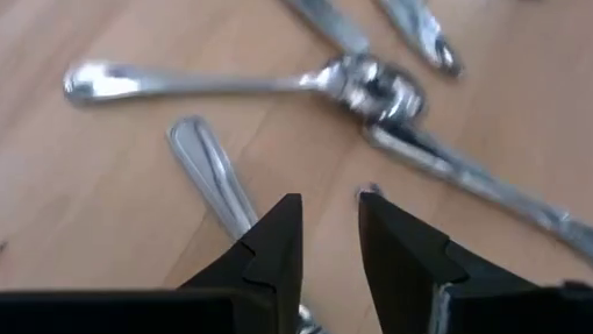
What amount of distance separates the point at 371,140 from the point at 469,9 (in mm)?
111

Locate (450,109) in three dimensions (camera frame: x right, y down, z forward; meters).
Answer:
(0.082, -0.031, 0.200)

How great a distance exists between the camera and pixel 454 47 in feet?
0.698

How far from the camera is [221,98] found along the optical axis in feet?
0.607

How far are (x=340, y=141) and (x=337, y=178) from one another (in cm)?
1.9

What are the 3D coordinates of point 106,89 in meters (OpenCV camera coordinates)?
(-0.090, -0.037, 0.176)

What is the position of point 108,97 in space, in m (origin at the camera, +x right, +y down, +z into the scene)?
(-0.089, -0.033, 0.176)

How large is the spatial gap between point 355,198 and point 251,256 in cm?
11.6

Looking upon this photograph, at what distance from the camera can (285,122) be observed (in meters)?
0.186

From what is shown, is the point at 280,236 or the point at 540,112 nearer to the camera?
the point at 280,236

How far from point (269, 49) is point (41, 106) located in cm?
11.2

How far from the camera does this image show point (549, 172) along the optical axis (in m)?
0.197

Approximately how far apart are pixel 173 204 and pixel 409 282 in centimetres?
12.3

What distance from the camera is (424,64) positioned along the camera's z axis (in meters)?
0.206

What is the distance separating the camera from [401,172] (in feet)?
0.610

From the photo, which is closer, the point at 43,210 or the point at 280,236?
the point at 280,236

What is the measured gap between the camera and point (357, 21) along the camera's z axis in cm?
20.9

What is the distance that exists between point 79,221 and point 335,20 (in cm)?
16.1

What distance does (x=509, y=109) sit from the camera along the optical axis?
8.08 inches

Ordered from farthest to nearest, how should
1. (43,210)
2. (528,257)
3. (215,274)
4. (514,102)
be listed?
(514,102) > (528,257) > (43,210) > (215,274)

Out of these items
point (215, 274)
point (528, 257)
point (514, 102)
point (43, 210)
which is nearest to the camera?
point (215, 274)

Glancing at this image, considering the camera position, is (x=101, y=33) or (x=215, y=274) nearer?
(x=215, y=274)

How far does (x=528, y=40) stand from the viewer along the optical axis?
22.1 cm
